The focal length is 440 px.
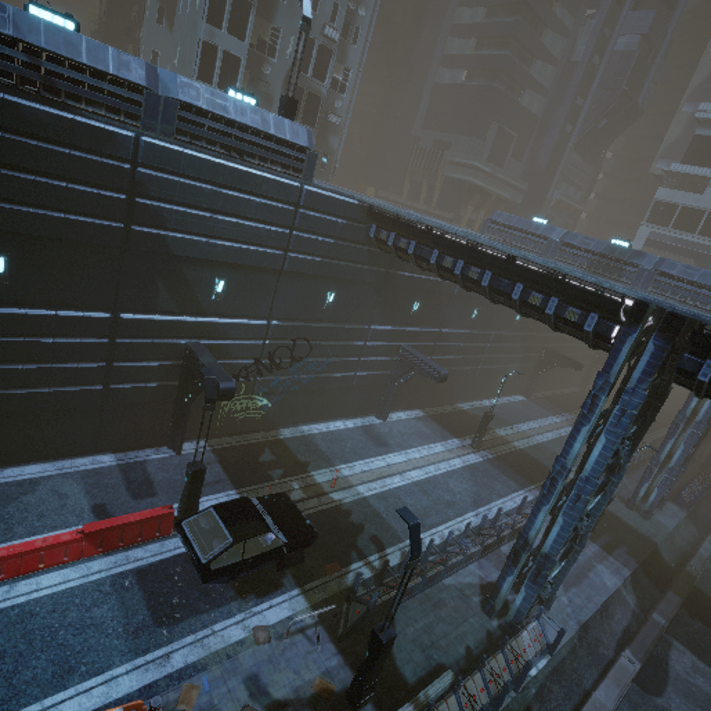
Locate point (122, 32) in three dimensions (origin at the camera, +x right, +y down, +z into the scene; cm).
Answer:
(-1863, -2607, 3613)

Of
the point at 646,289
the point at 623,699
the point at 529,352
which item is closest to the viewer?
the point at 623,699

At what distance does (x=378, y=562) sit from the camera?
1681cm

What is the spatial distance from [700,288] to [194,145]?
25.0 m

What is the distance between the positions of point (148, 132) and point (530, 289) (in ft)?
44.0

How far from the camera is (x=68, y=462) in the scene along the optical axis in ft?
57.1

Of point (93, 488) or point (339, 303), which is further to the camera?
point (339, 303)

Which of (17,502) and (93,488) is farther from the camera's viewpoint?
(93,488)

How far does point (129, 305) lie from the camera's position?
16349mm

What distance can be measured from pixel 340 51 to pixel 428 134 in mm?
17618

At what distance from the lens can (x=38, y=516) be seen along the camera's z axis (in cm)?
1496

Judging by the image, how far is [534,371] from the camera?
37941 millimetres

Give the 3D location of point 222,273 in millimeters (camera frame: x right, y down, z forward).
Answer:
(-5202, -3288, 17780)

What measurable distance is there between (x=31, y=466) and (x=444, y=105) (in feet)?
154

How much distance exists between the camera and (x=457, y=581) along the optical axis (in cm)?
1693

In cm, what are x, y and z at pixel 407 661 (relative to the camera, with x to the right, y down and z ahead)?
(161, 917, 1355)

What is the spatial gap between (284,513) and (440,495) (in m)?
9.37

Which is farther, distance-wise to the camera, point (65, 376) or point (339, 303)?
point (339, 303)

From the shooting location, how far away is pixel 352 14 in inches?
1217

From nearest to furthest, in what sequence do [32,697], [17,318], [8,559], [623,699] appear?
[32,697]
[8,559]
[17,318]
[623,699]

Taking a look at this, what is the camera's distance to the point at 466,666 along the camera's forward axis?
13892 millimetres

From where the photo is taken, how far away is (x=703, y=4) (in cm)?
5217

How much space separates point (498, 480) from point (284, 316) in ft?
48.7
